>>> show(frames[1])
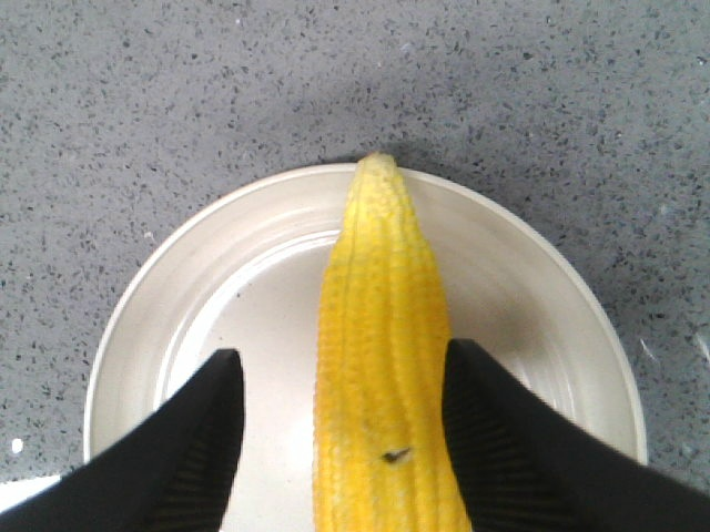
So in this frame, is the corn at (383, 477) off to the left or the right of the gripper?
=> Right.
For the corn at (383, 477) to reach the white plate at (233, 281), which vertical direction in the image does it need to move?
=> Up.
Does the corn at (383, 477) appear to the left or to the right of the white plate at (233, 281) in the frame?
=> Right.
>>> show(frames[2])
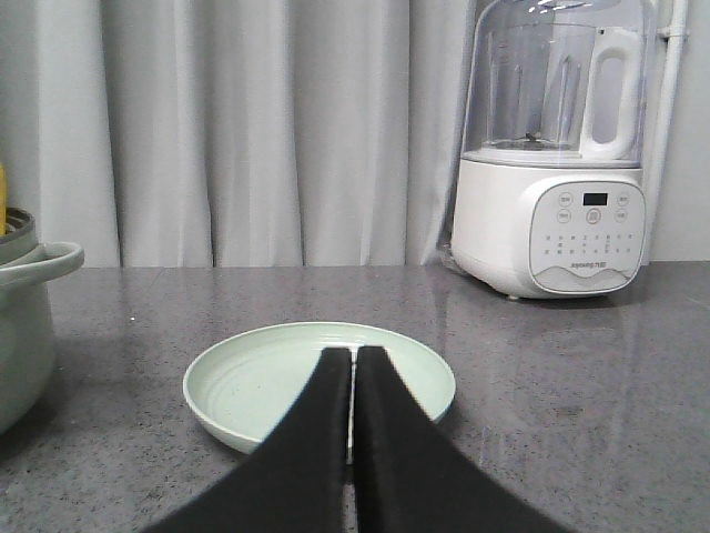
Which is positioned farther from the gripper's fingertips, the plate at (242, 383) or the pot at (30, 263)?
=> The plate.
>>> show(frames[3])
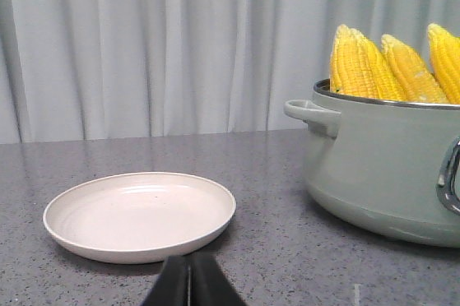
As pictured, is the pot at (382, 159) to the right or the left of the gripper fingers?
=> Right.
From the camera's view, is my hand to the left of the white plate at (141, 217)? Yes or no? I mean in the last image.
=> No.
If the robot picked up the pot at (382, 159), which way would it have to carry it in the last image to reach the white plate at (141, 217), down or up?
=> Down.
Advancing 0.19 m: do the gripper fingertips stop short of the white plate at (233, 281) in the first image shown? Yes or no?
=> No.
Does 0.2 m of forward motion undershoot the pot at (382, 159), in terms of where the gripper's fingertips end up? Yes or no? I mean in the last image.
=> Yes.
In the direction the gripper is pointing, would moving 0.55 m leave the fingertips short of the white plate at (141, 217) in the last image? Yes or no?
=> No.
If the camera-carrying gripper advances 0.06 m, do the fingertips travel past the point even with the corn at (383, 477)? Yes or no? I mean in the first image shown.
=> Yes.
